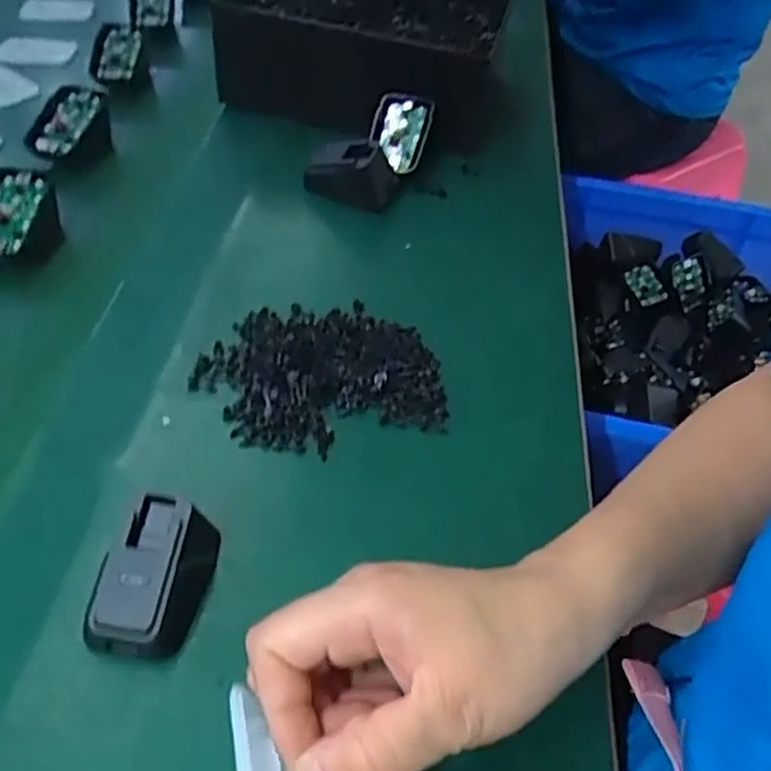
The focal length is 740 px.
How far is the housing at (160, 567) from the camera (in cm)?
32.6
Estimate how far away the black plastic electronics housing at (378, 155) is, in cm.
60.6
